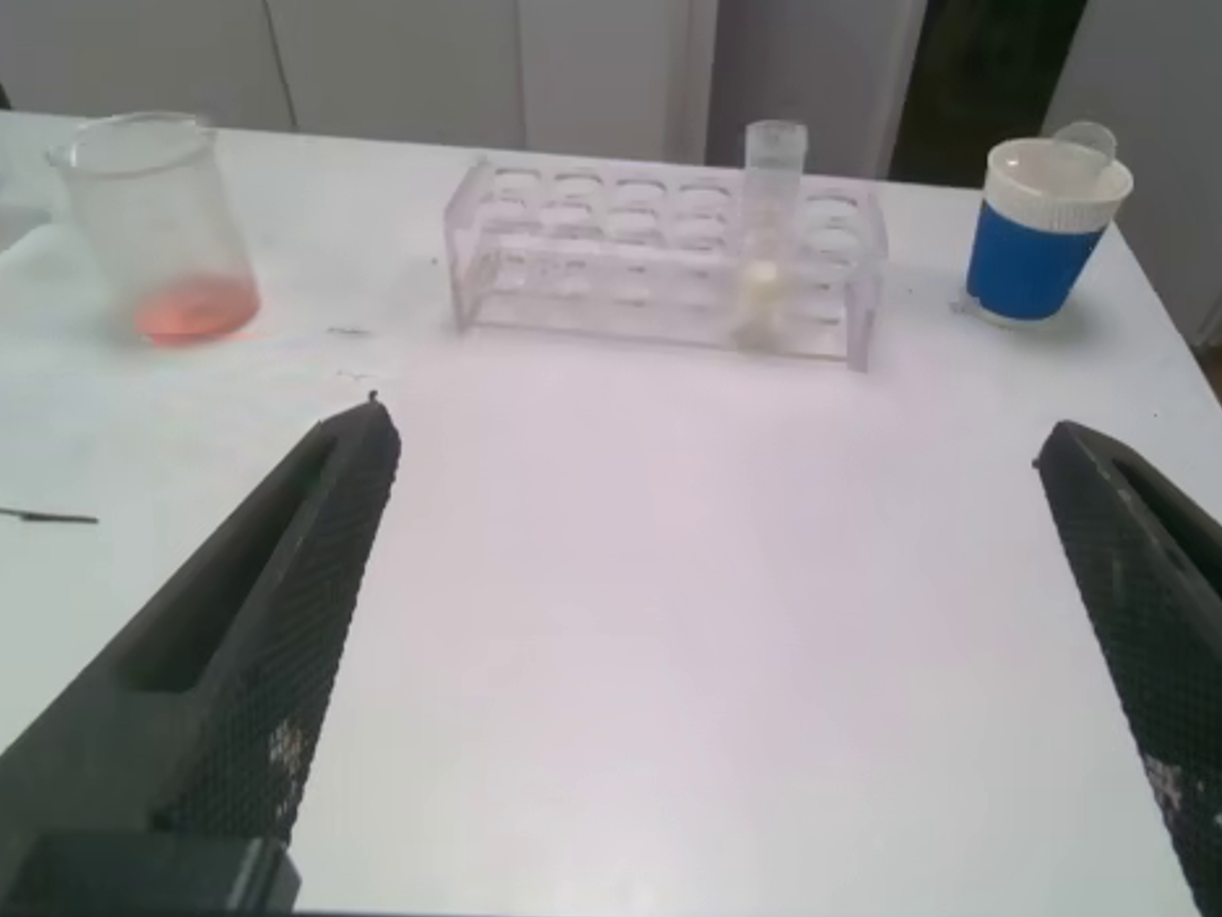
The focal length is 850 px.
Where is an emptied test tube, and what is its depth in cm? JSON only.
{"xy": [777, 141], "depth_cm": 43.0}
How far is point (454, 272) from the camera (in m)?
0.465
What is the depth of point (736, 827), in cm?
29.4
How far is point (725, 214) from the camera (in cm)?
46.4
